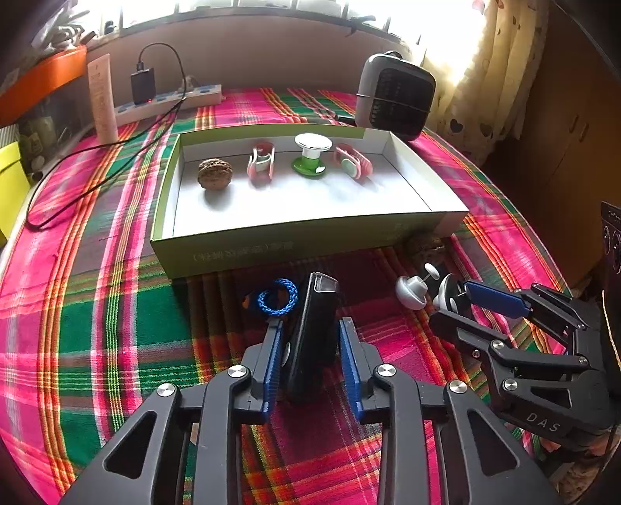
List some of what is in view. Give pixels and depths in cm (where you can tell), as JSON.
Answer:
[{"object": "green-and-white box", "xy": [295, 249], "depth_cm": 14.7}, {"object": "grey heater", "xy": [396, 97], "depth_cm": 26.4}, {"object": "upright tube", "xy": [103, 97]}, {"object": "green-white knob", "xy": [313, 155], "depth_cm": 20.5}, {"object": "walnut", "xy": [214, 174], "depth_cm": 17.1}, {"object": "power strip", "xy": [171, 103], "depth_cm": 29.4}]

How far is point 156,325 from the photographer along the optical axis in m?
0.12

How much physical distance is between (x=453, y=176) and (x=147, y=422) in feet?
1.33

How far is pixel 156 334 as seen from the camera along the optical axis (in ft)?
0.37

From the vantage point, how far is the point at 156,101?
286mm

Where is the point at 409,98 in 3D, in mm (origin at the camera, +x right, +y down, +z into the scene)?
(143, -240, 264)

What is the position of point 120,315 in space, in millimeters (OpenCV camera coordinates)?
(-119, 32, 114)

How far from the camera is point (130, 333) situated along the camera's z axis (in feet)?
0.36

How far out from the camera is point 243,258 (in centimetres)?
13.9

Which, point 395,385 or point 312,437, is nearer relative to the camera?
point 395,385

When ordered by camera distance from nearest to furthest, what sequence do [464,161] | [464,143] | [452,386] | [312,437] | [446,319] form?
[452,386] → [312,437] → [446,319] → [464,161] → [464,143]

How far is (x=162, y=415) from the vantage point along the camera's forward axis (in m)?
0.05

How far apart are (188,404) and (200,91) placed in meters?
0.46

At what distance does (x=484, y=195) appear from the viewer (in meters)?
0.29

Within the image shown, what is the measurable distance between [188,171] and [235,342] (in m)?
0.17

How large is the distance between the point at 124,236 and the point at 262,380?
161mm

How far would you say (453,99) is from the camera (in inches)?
21.29

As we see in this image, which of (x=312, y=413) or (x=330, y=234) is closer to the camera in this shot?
(x=312, y=413)
